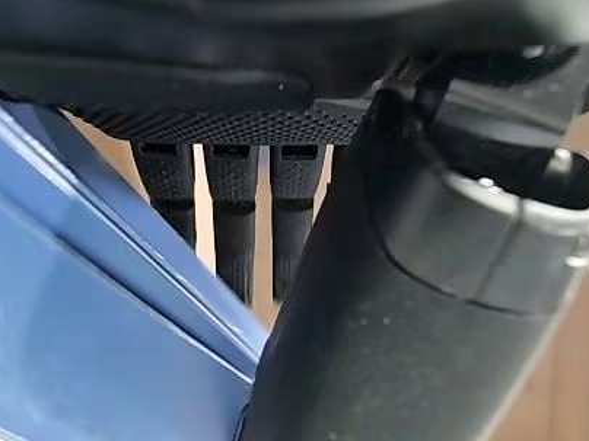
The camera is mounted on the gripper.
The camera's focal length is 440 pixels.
additional distance point (x=24, y=309) beyond point (x=363, y=88) ... 0.9 inches.
lens-to-point (x=29, y=147) distance ... 2.9 inches.
range to point (x=219, y=99) ... 2.5 inches.
point (x=327, y=357) observed depth ... 2.6 inches.
